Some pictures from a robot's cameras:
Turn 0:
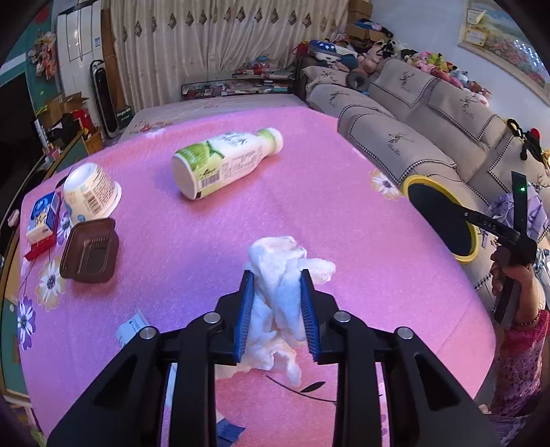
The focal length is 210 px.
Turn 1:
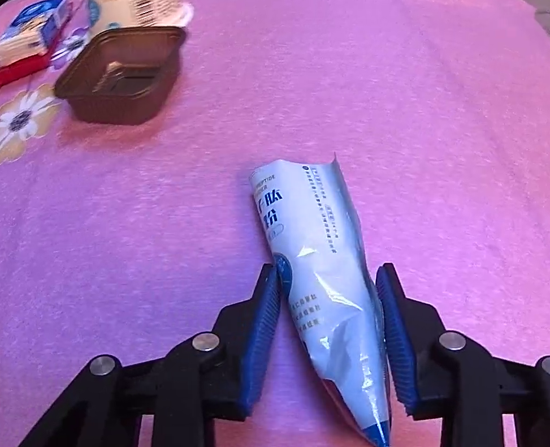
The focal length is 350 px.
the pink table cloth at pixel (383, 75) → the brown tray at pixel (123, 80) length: 6.2 in
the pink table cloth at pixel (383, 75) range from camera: 7.3 in
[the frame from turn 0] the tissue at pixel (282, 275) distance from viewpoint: 4.6 in
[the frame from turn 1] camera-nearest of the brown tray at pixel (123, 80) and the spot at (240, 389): the spot at (240, 389)
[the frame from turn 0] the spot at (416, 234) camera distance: 8.8 in
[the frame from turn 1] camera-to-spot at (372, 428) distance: 3.2 in
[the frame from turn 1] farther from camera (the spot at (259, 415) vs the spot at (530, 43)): the spot at (530, 43)
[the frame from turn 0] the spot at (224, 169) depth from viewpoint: 8.1 in
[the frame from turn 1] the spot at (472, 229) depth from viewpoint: 5.3 in
